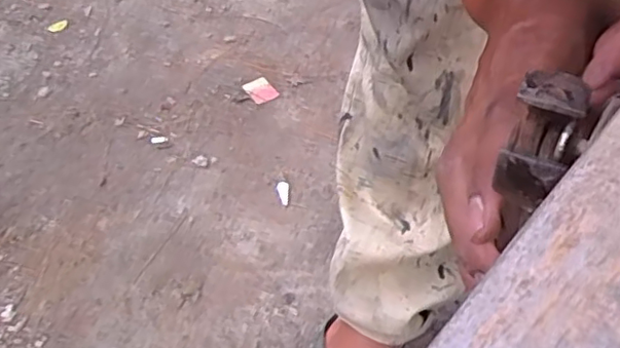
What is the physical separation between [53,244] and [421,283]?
51.2cm

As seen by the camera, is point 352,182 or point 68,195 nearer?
point 352,182

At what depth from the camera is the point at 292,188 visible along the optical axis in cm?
94.0

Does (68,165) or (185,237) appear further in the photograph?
(68,165)

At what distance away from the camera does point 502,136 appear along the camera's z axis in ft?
0.726

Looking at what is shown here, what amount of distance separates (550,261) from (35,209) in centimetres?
92.9

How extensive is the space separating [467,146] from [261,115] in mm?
829

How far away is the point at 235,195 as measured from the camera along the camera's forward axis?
0.938 meters

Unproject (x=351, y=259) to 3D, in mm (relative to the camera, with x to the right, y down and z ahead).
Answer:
(41, 83, 647)

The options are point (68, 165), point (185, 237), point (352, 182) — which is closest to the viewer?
point (352, 182)

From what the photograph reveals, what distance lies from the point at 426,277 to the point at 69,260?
48.2cm

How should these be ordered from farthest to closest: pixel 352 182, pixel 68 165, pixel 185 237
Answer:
pixel 68 165
pixel 185 237
pixel 352 182

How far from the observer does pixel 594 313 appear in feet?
0.364

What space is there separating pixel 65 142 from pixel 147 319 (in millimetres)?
366

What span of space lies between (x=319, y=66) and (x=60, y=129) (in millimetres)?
458

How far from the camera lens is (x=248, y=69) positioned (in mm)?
1137

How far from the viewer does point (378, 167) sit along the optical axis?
63.5 centimetres

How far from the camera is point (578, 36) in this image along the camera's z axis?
255 mm

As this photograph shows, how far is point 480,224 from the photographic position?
0.211 meters

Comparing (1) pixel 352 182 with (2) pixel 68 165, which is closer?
(1) pixel 352 182

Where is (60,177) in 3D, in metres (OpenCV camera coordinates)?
(-0.378, 0.002, 0.973)

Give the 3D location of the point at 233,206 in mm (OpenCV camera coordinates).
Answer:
(-109, 44, 922)

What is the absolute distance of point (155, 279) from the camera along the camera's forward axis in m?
0.844
